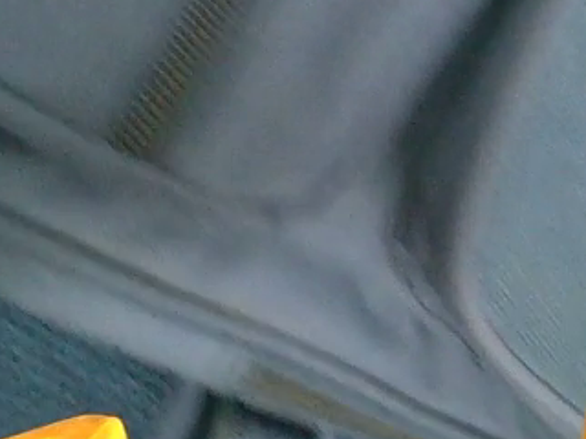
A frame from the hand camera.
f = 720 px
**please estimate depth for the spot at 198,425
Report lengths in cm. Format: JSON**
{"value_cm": 17.7}

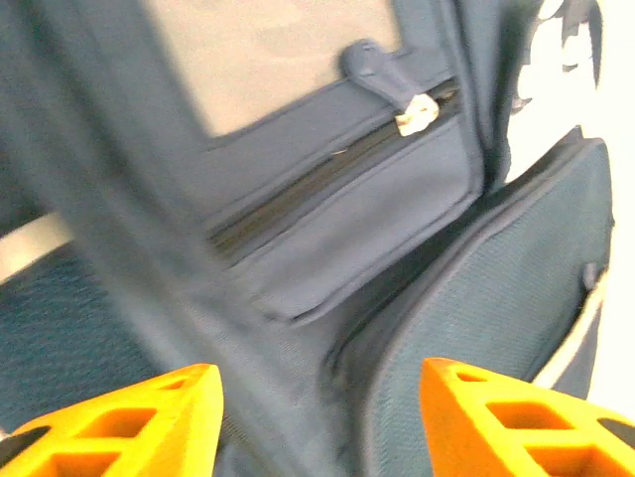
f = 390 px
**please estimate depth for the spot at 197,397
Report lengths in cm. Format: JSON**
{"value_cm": 7.7}

